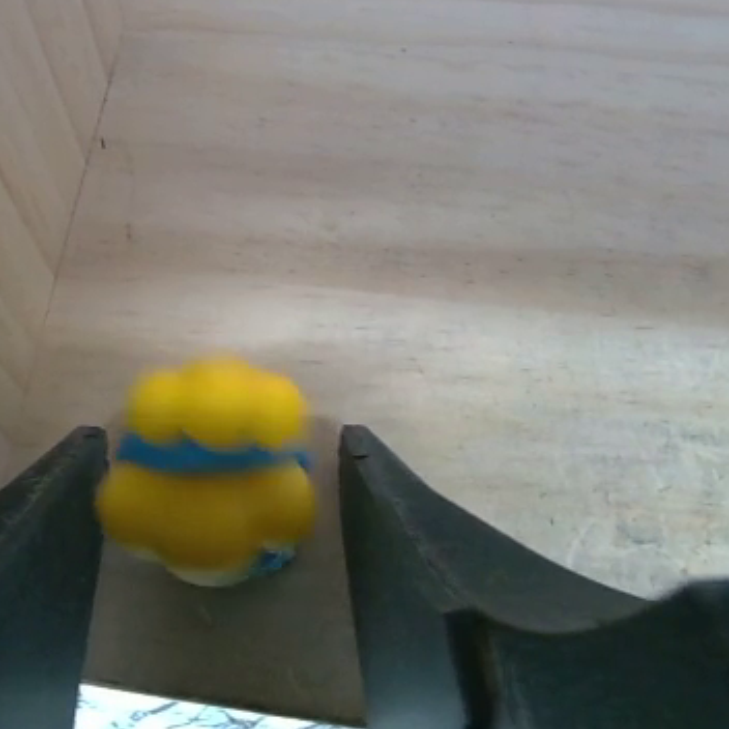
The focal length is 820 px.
The camera's distance to the yellow toy near (203, 496) comes out to 0.110 meters.
The off-center distance of the yellow toy near (203, 496) from the gripper centerline is 0.001 meters to the left.
